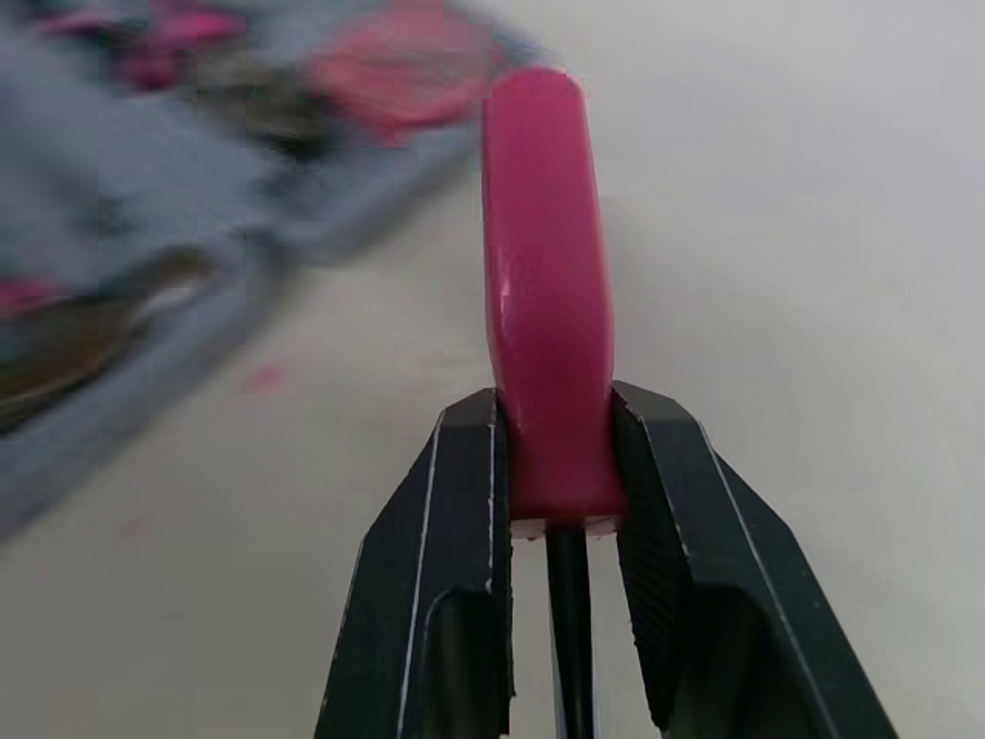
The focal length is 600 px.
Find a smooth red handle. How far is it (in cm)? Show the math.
Location: (548, 314)
Endpoints: (487, 304), (609, 296)
Span in pixels = sqrt((609 - 487)^2 + (304 - 296)^2) = 122 px
Real span: about 1.9 cm
Distance = focal length * real span / span in pixels = 600 * 1.9 / 122 = 9.3 cm
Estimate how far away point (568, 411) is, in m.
0.083
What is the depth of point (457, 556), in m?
0.060
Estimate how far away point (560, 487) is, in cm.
7.9
